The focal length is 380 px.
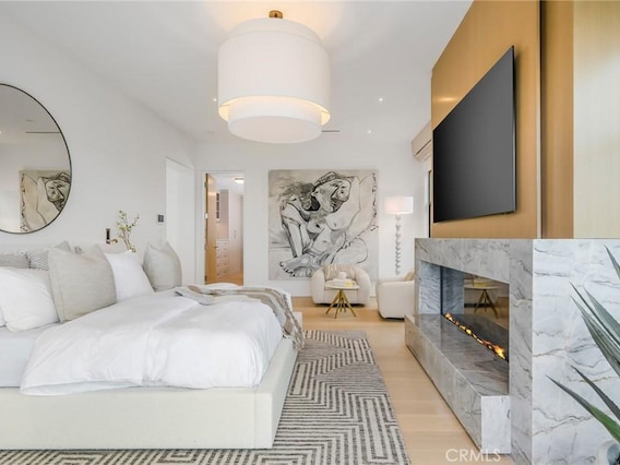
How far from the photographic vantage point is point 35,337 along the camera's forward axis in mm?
2064

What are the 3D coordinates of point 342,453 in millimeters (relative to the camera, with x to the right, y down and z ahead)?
(159, 1078, 1860)

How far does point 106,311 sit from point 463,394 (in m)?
2.06

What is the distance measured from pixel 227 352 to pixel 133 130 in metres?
3.67

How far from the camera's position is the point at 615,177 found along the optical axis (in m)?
1.62

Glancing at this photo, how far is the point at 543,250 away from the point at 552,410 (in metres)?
0.69

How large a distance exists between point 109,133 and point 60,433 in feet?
10.3

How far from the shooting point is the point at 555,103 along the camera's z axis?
1787 millimetres

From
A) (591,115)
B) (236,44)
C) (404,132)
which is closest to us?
(591,115)

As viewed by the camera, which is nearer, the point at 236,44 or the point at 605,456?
the point at 605,456

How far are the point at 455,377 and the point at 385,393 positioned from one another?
21.6 inches

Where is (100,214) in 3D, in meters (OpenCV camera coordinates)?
(-2.12, -0.18, 3.97)

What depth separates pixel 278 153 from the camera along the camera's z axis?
6719 millimetres

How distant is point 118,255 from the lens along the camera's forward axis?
10.3 feet

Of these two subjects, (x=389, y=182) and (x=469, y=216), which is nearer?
(x=469, y=216)

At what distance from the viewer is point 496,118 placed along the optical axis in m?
2.24

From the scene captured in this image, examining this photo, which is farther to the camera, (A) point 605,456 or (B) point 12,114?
(B) point 12,114

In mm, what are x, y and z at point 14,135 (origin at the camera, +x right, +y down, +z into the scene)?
(-2235, -733, 2996)

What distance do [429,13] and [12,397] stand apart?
11.2 ft

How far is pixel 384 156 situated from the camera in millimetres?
6605

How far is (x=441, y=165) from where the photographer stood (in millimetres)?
3313

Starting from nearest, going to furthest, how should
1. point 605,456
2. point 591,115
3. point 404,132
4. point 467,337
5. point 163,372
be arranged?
point 605,456 → point 591,115 → point 163,372 → point 467,337 → point 404,132

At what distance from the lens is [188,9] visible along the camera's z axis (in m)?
2.73
